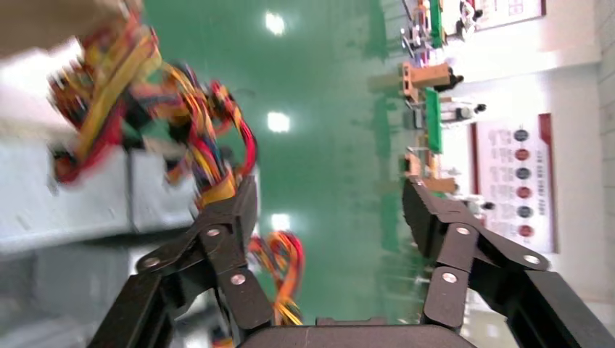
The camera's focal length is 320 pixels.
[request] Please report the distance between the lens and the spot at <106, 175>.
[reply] 23.4 centimetres
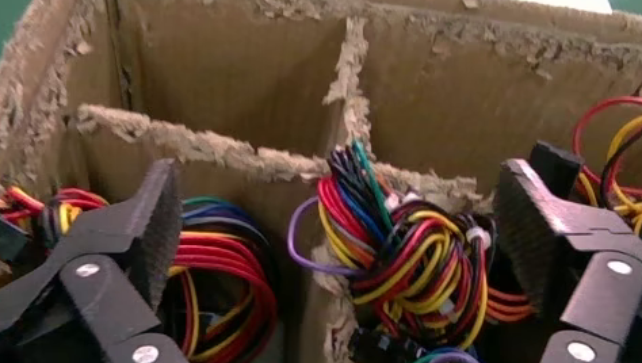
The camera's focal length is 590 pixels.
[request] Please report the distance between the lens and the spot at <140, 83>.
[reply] 26.5 centimetres
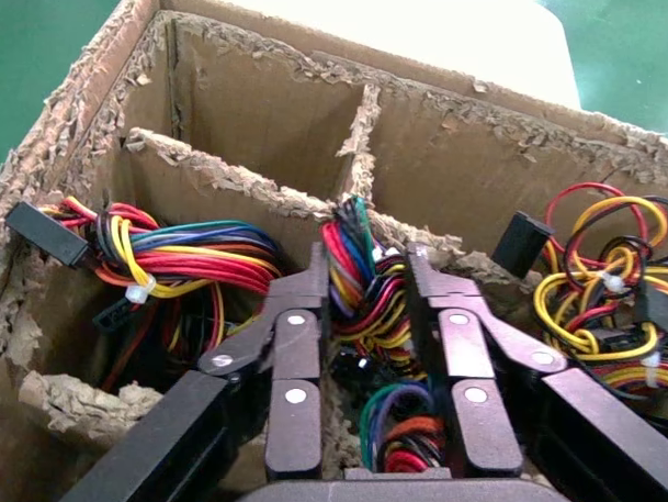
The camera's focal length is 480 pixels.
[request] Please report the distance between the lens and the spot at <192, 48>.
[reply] 21.9 centimetres
